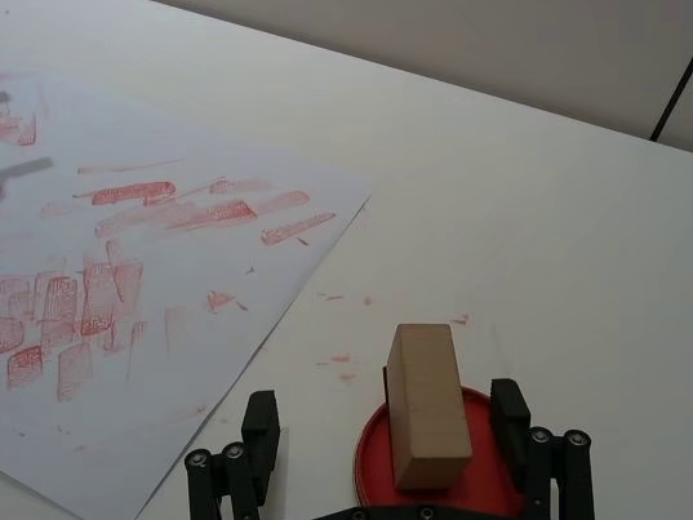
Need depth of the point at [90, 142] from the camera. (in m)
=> about 0.318 meters
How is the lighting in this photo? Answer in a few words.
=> Soft and slightly dim.
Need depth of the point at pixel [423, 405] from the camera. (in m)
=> about 0.157 meters
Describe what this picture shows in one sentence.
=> A black gripper is over a white table, with a wooden block on a round red object between its fingers and a sheet of white paper covered in red marks to the left.
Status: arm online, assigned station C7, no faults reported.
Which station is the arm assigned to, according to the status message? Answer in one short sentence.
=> The arm is assigned to station C7.
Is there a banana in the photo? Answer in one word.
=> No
